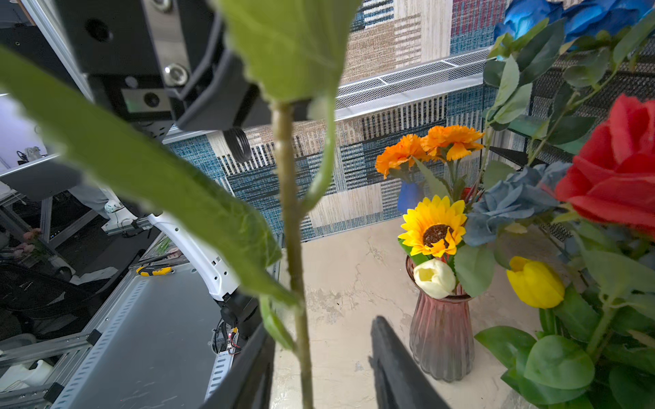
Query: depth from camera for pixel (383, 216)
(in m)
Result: 0.829
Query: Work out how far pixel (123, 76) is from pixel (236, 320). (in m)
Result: 0.476
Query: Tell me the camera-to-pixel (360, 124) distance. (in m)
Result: 0.664
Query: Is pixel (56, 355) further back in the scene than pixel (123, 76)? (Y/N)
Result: Y
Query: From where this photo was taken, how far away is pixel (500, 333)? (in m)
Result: 0.241
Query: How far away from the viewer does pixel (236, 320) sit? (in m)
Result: 0.472
